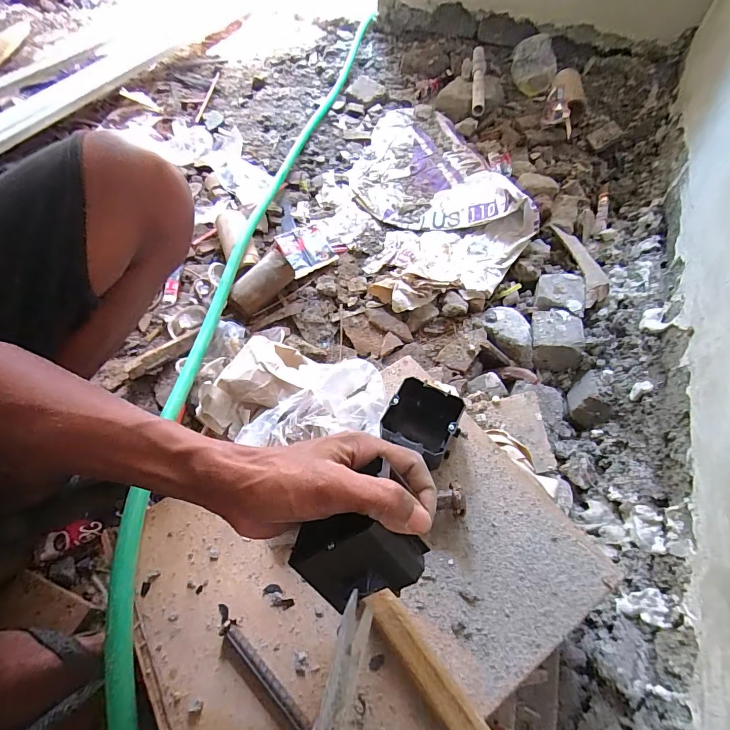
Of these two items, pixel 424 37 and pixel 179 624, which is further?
pixel 424 37

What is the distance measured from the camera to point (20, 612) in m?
0.437

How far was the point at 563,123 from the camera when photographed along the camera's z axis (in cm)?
85.5

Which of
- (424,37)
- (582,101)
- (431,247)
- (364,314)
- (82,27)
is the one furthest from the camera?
(82,27)

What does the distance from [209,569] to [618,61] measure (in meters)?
1.298

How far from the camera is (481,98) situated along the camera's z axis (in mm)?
915

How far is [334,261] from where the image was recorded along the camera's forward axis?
0.742m

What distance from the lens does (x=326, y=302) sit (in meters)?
0.706

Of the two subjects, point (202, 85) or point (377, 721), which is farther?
point (202, 85)

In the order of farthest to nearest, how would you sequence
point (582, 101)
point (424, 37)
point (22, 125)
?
point (424, 37) > point (22, 125) > point (582, 101)

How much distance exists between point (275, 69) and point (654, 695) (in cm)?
142.2

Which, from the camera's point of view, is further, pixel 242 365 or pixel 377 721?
pixel 242 365

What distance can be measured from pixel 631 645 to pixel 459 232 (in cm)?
64.0

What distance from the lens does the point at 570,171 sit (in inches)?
32.95

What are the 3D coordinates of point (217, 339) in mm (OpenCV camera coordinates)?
(-230, -40, 620)

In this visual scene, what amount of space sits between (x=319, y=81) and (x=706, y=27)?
2.852ft

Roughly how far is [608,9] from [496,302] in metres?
1.044

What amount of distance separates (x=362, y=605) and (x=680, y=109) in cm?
108.1

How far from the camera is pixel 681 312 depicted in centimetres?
52.6

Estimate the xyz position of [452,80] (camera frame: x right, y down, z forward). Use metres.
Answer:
(0.218, -0.709, 0.991)

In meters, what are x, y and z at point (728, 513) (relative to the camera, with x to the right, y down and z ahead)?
(0.307, 0.125, 0.335)

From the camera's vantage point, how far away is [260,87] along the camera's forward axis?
1.046 m

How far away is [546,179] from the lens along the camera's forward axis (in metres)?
0.786
